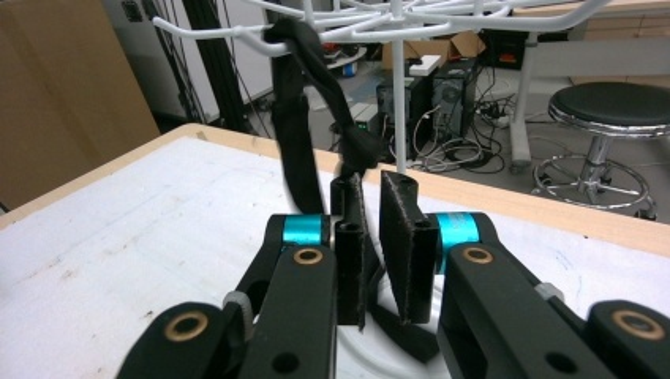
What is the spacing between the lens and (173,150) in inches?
22.12

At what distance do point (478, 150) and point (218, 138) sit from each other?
142.3 centimetres

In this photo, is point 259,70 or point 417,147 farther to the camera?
point 259,70

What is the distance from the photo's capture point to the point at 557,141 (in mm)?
1679

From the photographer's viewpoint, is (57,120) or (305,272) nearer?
(305,272)

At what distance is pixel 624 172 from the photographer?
4.439ft

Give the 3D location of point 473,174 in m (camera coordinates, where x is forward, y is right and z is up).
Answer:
(1.571, 0.635, 0.067)

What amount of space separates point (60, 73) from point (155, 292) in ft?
5.523

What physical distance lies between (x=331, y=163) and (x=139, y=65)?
2.101 m

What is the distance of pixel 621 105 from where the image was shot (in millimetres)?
958

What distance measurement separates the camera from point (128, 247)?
1.219 feet

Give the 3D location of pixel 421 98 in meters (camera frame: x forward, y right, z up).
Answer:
(1.597, 0.403, 0.421)

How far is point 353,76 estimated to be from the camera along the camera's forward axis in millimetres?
2848

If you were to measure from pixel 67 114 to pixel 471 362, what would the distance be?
77.63 inches

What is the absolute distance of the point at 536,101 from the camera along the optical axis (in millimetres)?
2028

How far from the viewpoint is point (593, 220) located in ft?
1.095

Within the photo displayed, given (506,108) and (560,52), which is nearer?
(560,52)
